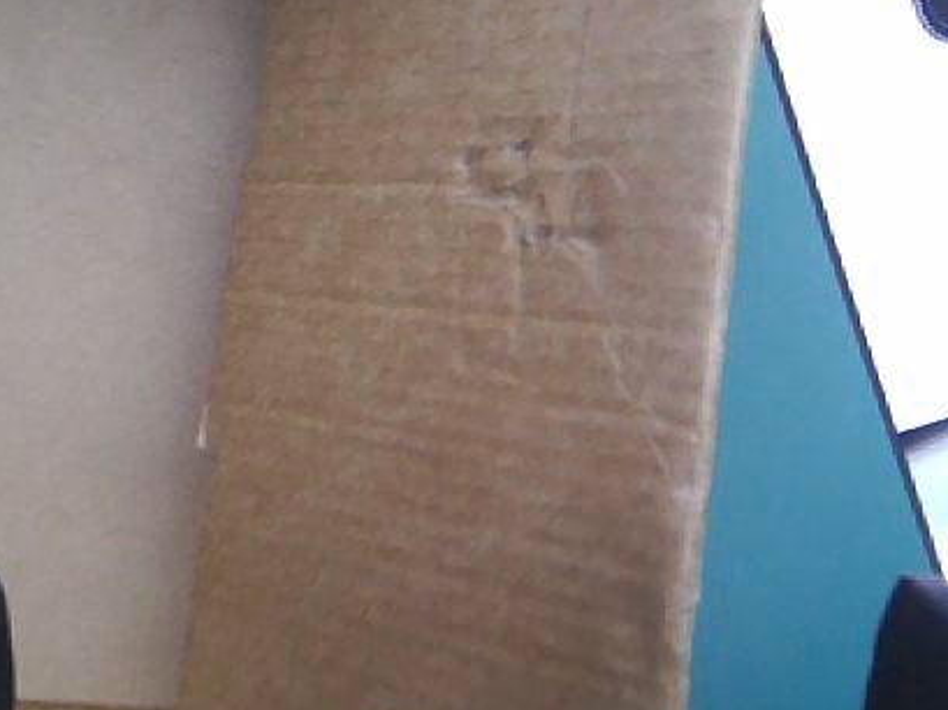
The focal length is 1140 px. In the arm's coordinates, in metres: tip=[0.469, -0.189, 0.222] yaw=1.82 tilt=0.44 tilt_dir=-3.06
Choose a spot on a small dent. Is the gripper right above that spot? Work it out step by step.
Small dent: pixel (538, 193)
Where the gripper would land: (403, 569)
Offset right in the picture: about 0.020 m
Offset up in the picture: about 0.063 m
Picture right, in the arm's axes = (cos(yaw), sin(yaw)) = (cos(1.82), sin(1.82)) = (-0.247, 0.969)
Picture up, in the arm's axes = (-sin(yaw), cos(yaw)) = (-0.969, -0.247)
Move = offset right * picture right + offset up * picture up = 0.020 * (-0.247, 0.969) + 0.063 * (-0.969, -0.247) = (-0.066, 0.004) m
New position = tip + move = (0.469, -0.189) + (-0.066, 0.004) = (0.403, -0.185) m
Length of the move = sqrt((-0.066)^2 + 0.004^2) = 0.066 m
Lined up (within 0.02 m)? 0.066 >= 0.02, so no
